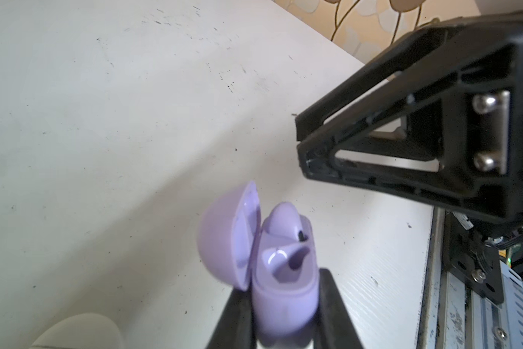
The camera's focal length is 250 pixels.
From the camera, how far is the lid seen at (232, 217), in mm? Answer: Depth: 81 millimeters.
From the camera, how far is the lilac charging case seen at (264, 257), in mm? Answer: Depth: 81 millimeters.
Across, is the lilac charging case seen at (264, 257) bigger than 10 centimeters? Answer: nope
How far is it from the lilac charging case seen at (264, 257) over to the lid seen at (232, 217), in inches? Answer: My estimate is 0.6 inches.
